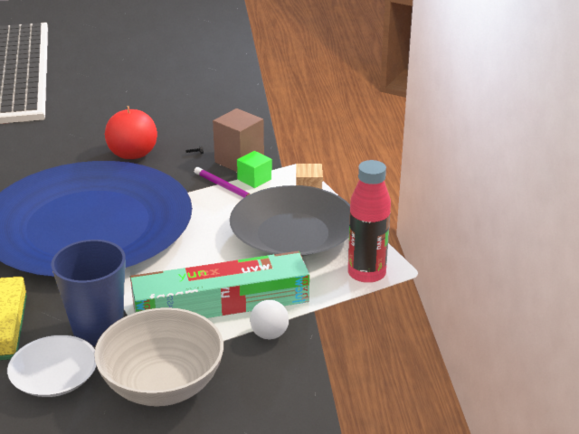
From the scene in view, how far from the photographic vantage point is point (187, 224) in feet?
3.962

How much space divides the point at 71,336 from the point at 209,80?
2.202 feet

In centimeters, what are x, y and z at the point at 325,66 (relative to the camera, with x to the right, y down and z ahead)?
(11.3, -47.8, 310.9)

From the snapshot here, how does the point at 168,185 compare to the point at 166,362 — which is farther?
the point at 168,185

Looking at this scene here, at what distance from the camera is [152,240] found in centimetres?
118.9

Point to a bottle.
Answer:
(369,224)

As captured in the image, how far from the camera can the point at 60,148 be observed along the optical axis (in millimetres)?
1404

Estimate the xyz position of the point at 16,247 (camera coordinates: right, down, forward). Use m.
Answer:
(-0.328, 0.036, 1.179)

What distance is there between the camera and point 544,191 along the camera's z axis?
52.52 inches

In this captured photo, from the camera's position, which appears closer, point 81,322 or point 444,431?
point 81,322

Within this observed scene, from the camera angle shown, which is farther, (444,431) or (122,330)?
(444,431)

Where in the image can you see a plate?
[90,212]

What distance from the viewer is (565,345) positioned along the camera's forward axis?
1.293 meters

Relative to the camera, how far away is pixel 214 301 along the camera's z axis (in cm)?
107.3

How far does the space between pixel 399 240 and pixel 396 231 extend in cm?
4.6

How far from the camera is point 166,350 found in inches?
40.34

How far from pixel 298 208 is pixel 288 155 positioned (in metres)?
1.386

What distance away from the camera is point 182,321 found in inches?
40.29

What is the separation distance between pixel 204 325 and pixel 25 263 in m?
0.266
